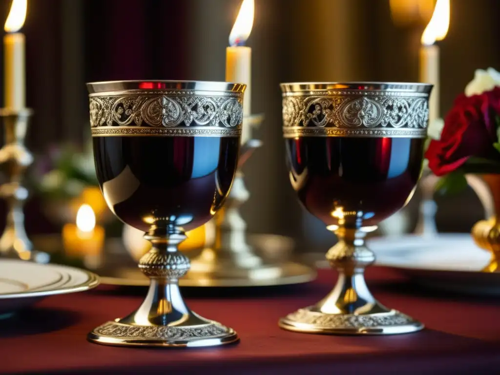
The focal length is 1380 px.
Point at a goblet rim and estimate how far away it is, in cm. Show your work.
Position in the image: (164, 85)
Edge pixels: (86, 84), (245, 85)
Span in pixels = sqrt((245 - 86)^2 + (85 - 84)^2) = 159 px
True span: about 8.9 cm
Distance from the camera = focal length * true span / span in pixels = 1380 * 8.9 / 159 = 77.2 cm
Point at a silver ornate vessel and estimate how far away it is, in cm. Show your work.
Position in the image: (166, 191)
Edge pixels: (162, 345), (166, 81)
Span in pixels = sqrt((166 - 162)^2 + (345 - 81)^2) = 264 px
True span: about 14.9 cm
Distance from the camera = focal length * true span / span in pixels = 1380 * 14.9 / 264 = 77.9 cm
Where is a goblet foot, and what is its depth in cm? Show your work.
Position in the image: (164, 305)
Edge pixels: (161, 345), (170, 225)
Span in pixels = sqrt((170 - 161)^2 + (345 - 225)^2) = 120 px
True span: about 6.9 cm
Distance from the camera = focal length * true span / span in pixels = 1380 * 6.9 / 120 = 79.3 cm
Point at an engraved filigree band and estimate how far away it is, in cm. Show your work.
Position in the image: (166, 114)
Edge pixels: (90, 114), (241, 114)
Span in pixels = 241 - 90 = 151 px
True span: about 8.5 cm
Distance from the camera = focal length * true span / span in pixels = 1380 * 8.5 / 151 = 77.7 cm
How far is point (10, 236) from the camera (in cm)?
118.0
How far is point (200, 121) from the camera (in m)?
0.775
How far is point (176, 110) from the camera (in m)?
0.768
